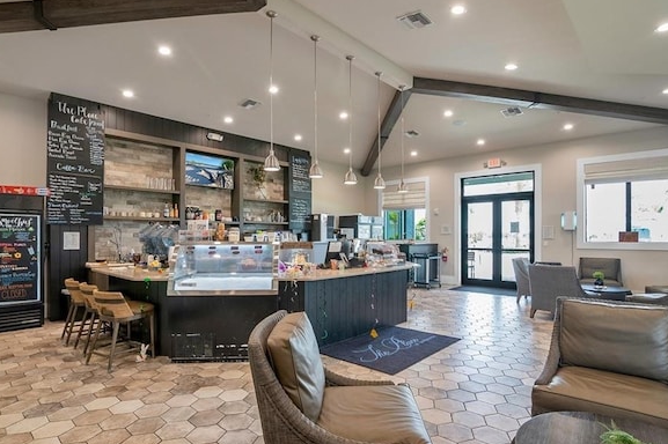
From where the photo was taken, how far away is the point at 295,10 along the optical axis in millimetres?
4101

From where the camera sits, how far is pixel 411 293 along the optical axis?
27.2 ft

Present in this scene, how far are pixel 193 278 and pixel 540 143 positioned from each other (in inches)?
315

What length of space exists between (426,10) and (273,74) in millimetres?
2829

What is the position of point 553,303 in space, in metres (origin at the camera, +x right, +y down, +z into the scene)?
(3.38, 1.26, 5.45)

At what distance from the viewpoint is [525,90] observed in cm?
591

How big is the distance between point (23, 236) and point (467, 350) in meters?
6.18

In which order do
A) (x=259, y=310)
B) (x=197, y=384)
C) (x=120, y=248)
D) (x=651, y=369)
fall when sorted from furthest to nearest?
1. (x=120, y=248)
2. (x=259, y=310)
3. (x=197, y=384)
4. (x=651, y=369)

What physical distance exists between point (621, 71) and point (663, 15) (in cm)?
135

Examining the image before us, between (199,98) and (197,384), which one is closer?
(197,384)

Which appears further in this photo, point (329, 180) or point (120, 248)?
point (329, 180)

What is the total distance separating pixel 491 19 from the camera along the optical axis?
3938 millimetres

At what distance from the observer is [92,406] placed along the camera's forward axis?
2854mm

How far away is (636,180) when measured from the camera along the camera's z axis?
23.5 ft

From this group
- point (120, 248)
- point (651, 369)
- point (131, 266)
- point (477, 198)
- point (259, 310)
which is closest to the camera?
point (651, 369)

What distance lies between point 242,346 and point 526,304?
5.48 metres

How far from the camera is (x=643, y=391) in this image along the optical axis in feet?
6.67

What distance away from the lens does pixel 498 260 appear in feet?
29.4

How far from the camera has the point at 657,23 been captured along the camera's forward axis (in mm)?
3139

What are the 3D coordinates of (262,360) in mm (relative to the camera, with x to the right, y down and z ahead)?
(-294, 569, 1465)

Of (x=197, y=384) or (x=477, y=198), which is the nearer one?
(x=197, y=384)

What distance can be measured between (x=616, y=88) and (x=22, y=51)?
8.28m

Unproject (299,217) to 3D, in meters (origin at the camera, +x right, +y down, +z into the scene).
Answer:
(-0.86, -0.09, 9.01)
